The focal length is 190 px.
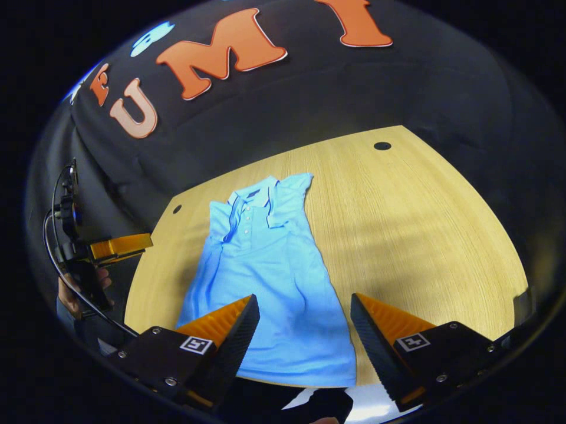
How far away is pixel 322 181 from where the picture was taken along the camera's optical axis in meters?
0.46

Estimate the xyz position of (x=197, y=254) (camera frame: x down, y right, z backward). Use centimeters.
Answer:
(12.4, -22.8, -45.3)

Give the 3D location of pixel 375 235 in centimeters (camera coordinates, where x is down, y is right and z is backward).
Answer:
(4.5, 15.8, -29.4)

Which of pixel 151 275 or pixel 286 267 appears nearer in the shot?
pixel 286 267

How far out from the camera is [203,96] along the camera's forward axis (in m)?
0.45

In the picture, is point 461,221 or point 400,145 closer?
point 461,221

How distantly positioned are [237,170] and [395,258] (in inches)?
25.80

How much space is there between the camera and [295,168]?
0.55 m

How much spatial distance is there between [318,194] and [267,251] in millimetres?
187

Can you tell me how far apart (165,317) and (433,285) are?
57.5 centimetres

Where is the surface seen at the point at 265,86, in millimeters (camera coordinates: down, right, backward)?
(-418, -62, -437)

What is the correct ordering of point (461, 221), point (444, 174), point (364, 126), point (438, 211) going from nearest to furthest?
point (461, 221) → point (438, 211) → point (444, 174) → point (364, 126)

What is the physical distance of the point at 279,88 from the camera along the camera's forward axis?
44.1 centimetres

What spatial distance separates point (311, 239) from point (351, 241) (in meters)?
0.07

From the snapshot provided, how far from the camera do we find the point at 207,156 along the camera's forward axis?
0.67 meters

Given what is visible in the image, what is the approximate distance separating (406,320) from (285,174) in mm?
522

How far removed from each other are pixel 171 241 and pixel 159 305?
0.854 feet

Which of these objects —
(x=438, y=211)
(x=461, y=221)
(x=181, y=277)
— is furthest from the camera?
(x=181, y=277)

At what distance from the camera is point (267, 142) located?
62.4cm

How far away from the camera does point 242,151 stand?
65.7 centimetres

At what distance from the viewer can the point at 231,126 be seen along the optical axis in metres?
0.56

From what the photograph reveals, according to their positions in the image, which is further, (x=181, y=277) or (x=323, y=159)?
(x=323, y=159)

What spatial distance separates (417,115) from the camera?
17.59 inches
